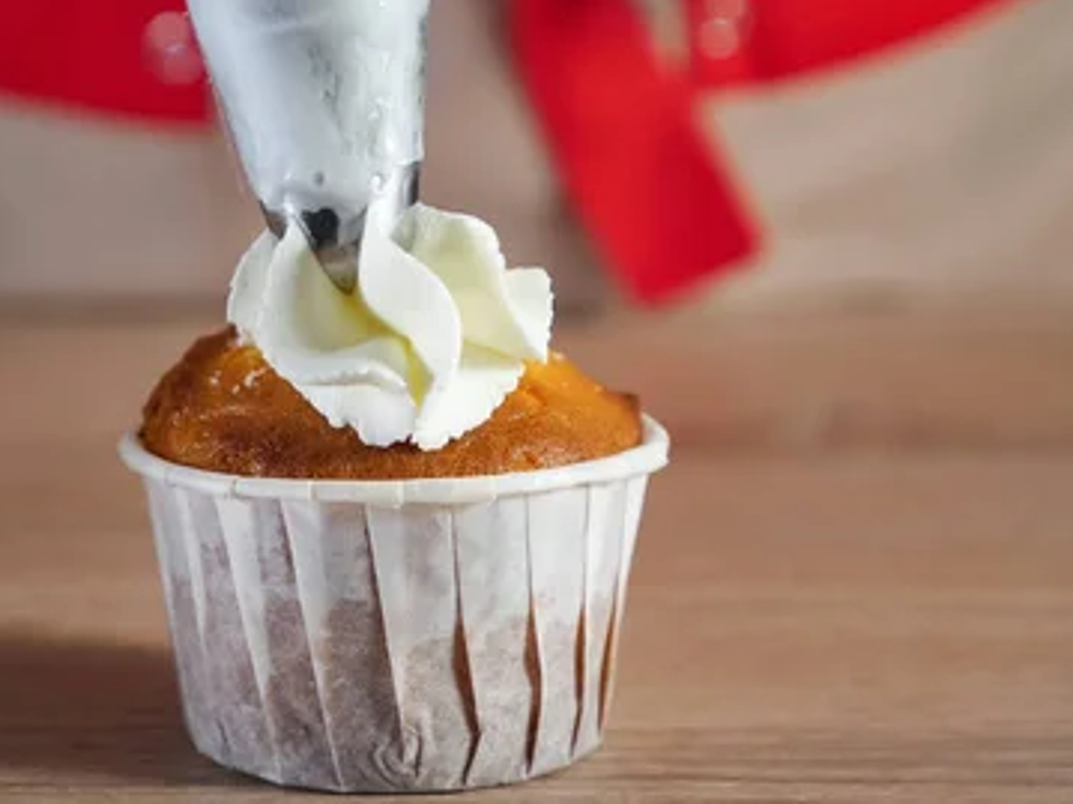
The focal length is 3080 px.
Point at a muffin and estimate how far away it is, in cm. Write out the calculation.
Pixel: (393, 518)
Opposite edges: (375, 243), (410, 787)
Size in pixels = √((410 − 375)² + (787 − 243)²) = 545 px
True size ≈ 6.7 cm
Depth = focal length × true size ÷ size in pixels = 3080 × 6.7 ÷ 545 = 37.9 cm
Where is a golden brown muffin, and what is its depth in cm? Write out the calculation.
Pixel: (303, 443)
Opposite edges: (147, 413), (638, 431)
Size in pixels = √((638 − 147)² + (431 − 413)²) = 491 px
True size ≈ 6.1 cm
Depth = focal length × true size ÷ size in pixels = 3080 × 6.1 ÷ 491 = 38.3 cm
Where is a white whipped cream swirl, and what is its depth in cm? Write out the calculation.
Pixel: (399, 327)
Opposite edges: (228, 318), (548, 336)
Size in pixels = √((548 − 228)² + (336 − 318)²) = 321 px
True size ≈ 3.8 cm
Depth = focal length × true size ÷ size in pixels = 3080 × 3.8 ÷ 321 = 36.5 cm
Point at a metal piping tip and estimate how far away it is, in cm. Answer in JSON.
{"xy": [321, 85], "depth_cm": 34.0}
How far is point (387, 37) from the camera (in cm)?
34.2
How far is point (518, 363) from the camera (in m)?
0.376
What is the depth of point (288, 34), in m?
0.338
